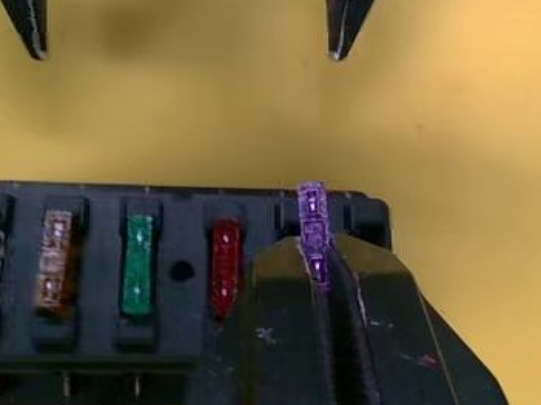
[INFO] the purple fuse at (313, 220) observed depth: 0.10 metres.
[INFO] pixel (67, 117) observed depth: 0.15 metres.
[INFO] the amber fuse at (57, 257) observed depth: 0.11 metres.
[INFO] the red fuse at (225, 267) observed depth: 0.12 metres.
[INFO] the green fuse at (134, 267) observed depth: 0.11 metres.
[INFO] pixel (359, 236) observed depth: 0.12 metres.
